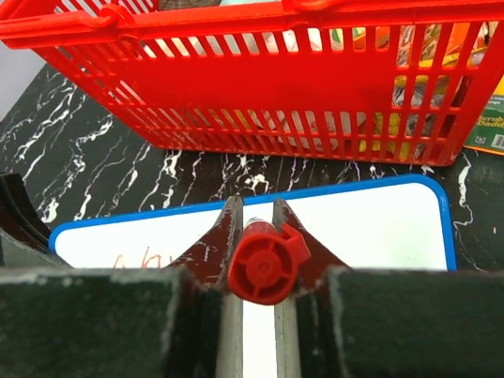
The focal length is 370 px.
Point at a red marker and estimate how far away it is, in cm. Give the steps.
Location: (268, 256)
Edge pixels: (235, 250), (296, 274)
Size in pixels = √((296 − 235)² + (274 − 250)²) = 66 px
True size ≈ 1.4 cm
Distance from the camera = focal length × true size / size in pixels = 370 × 1.4 / 66 = 7.8 cm
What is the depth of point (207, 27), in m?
0.259
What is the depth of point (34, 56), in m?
0.738
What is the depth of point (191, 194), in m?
0.466
